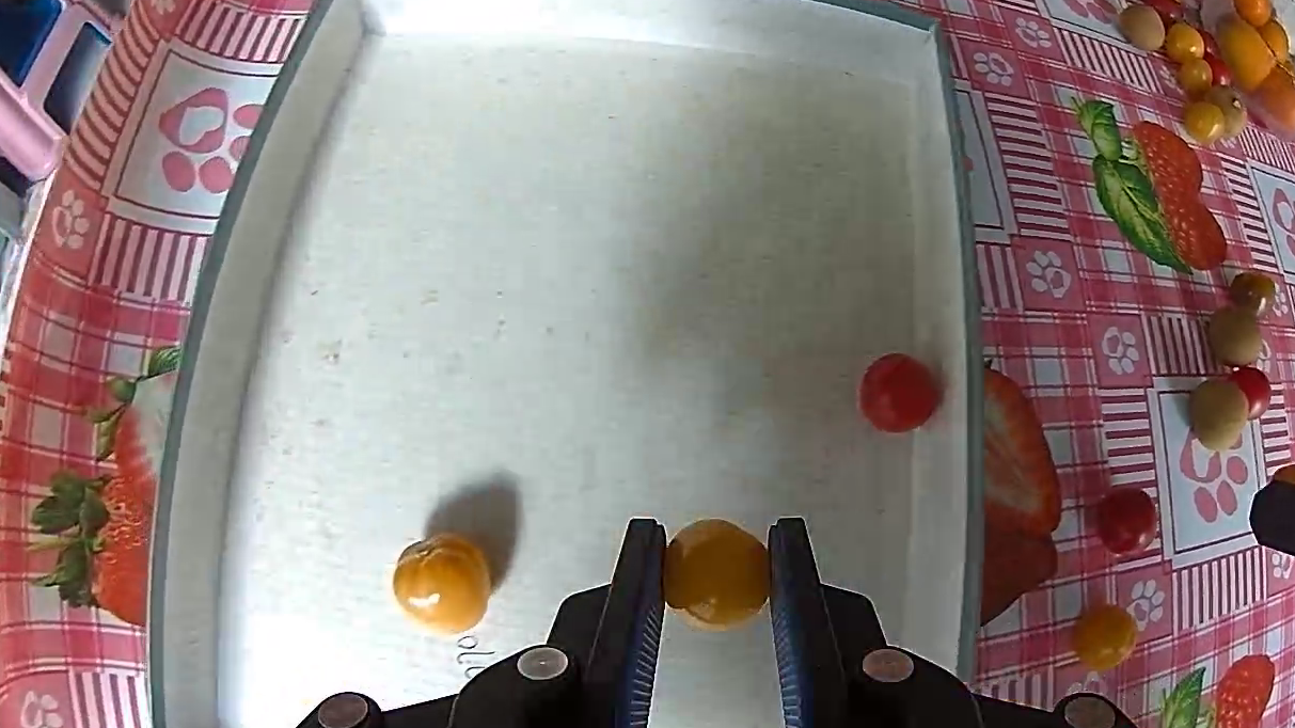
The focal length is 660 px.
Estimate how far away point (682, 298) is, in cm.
18.7
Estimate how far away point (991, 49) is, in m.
0.238
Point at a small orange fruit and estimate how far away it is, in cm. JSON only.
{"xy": [1182, 42], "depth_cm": 25.0}
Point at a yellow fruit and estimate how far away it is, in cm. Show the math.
Position in the image: (713, 563)
Edge pixels: (716, 519), (716, 628)
Size in the image = 628 - 519 = 109 px
Physical size ≈ 2.0 cm
Distance from the camera = focal length × physical size / size in the image = 660 × 2.0 / 109 = 12.1 cm
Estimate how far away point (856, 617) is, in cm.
9.0
